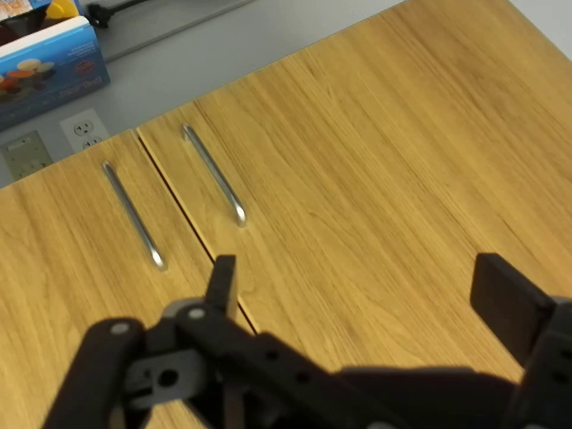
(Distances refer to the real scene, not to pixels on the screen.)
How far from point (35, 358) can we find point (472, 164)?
0.42m

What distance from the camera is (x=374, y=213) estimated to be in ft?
1.32

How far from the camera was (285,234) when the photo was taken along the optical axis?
0.39 m

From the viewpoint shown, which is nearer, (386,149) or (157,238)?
(157,238)

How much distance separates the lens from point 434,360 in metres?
0.36

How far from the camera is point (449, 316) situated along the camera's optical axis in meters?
0.37

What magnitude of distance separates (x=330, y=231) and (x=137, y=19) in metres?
0.76

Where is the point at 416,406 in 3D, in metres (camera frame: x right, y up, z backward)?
(0.026, -0.038, -0.087)

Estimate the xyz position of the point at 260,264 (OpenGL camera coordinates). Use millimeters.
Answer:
(-22, -43, -375)

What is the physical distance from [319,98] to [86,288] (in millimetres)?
282

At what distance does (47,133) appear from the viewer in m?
0.80

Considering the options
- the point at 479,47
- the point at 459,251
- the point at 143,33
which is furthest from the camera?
the point at 143,33

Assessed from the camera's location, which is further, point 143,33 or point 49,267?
point 143,33

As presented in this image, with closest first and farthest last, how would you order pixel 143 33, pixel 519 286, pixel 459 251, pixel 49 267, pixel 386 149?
1. pixel 519 286
2. pixel 49 267
3. pixel 459 251
4. pixel 386 149
5. pixel 143 33

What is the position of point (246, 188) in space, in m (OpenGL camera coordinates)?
(-0.037, 0.024, -0.401)

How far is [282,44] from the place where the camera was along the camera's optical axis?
36.66 inches

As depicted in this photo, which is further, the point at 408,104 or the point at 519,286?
the point at 408,104

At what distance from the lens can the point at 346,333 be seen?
0.36 m

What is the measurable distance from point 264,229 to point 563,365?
1.006 feet

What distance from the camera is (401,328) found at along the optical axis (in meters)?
0.37

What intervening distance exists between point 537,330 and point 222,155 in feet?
1.07

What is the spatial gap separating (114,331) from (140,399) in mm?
20

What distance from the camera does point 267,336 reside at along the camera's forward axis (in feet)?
0.33
